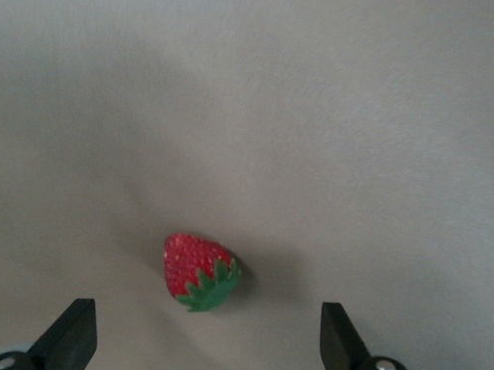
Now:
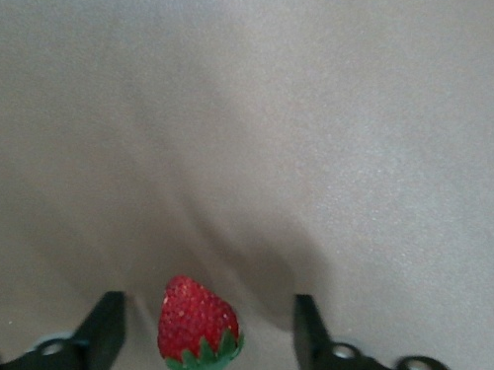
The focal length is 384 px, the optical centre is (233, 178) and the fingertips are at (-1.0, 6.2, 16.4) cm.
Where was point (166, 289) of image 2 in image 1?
[164, 246]
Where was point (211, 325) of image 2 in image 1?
[203, 258]
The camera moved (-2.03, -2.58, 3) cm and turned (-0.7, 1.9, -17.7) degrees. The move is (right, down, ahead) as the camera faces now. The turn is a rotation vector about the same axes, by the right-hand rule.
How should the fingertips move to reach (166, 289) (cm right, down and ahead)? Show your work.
Match in image 1: (164, 246)
Lens distortion: small
Corrected for the turn = (164, 246) rotated by (0.7, -1.9, 17.7) degrees = (134, 215)
Parallax in y = 215 − 289 = -74 px
Pixels from centre = 215 − 178 = 37 px
Depth = (focal length × move down − pixels from centre × move ahead) / parallax = (384 × (-2.58) − 37 × 3) / (-74) = (-990.72 − 111) / (-74) = -1101.72 / (-74) = 14.9 cm
Right of the camera = (x − centre x) × depth / focal length = (166 − 233) × 14.9 / 384 = -2.6 cm
Down from the camera = (y − centre y) × depth / focal length = (289 − 178) × 14.9 / 384 = 4.3 cm
Offset = (right, down, depth) − fingertips = (-2.6, 4.3, 14.9) − (-1.0, 6.2, 16.4) = (-1.6, -1.9, -1.5) cm
Would the fingertips close on that exact spot? no
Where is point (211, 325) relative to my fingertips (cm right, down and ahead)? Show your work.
Match in image 1: (203, 258)
Lens distortion: small
Corrected for the turn = (203, 258) rotated by (0.7, -1.9, 17.7) degrees = (168, 239)
Parallax in y = 239 − 325 = -86 px
Pixels from centre = 239 − 178 = 61 px
Depth = (focal length × move down − pixels from centre × move ahead) / parallax = (384 × (-2.58) − 61 × 3) / (-86) = (-990.72 − 183) / (-86) = -1173.72 / (-86) = 13.6 cm
Right of the camera = (x − centre x) × depth / focal length = (211 − 233) × 13.6 / 384 = -0.8 cm
Down from the camera = (y − centre y) × depth / focal length = (325 − 178) × 13.6 / 384 = 5.2 cm
Offset = (right, down, depth) − fingertips = (-0.8, 5.2, 13.6) − (-1.0, 6.2, 16.4) = (0.2, -1.0, -2.8) cm
Would the fingertips close on that exact spot? maybe
